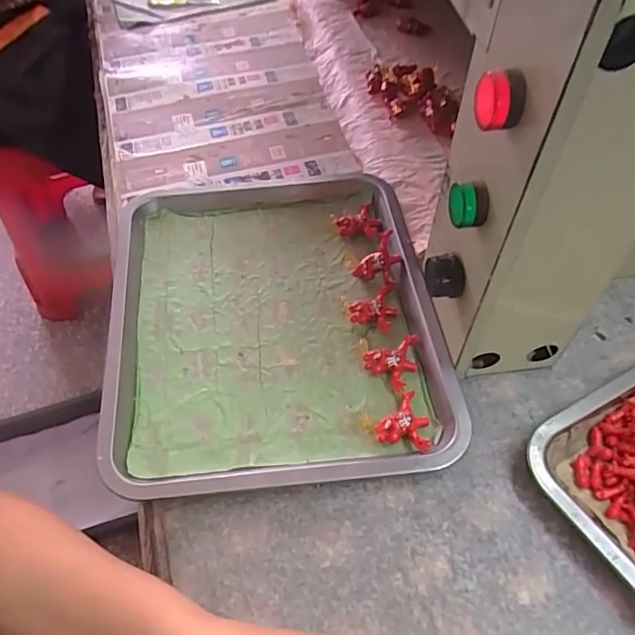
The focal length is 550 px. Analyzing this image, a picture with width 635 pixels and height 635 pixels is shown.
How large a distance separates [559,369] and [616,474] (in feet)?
0.294

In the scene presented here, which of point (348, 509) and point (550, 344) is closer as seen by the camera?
point (348, 509)

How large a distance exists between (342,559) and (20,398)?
115.2 cm

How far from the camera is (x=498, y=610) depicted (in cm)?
33.5

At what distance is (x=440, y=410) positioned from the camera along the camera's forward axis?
41.0 centimetres

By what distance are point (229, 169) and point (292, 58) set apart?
0.230m

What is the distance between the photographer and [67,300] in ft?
4.559

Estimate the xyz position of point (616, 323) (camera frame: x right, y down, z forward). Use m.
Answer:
(0.240, 0.006, 0.465)

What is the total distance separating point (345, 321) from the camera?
18.22 inches

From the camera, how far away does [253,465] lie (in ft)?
1.252

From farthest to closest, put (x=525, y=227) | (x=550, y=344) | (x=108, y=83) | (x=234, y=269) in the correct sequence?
(x=108, y=83)
(x=234, y=269)
(x=550, y=344)
(x=525, y=227)

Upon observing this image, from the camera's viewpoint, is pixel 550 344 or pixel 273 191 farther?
pixel 273 191

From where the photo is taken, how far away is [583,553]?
0.358m

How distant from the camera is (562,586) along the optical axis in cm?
34.4

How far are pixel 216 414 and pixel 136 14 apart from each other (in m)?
0.694

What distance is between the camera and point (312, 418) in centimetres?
40.9

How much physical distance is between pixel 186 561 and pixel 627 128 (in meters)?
0.344

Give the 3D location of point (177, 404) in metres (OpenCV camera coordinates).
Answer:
(-0.108, 0.067, 0.412)

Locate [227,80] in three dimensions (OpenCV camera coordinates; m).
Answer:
(-0.113, -0.294, 0.689)

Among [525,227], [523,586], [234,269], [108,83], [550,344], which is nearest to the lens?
[525,227]

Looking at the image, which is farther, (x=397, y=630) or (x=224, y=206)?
(x=224, y=206)

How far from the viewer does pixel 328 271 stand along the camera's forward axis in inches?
19.67

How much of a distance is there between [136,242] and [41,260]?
1015 millimetres
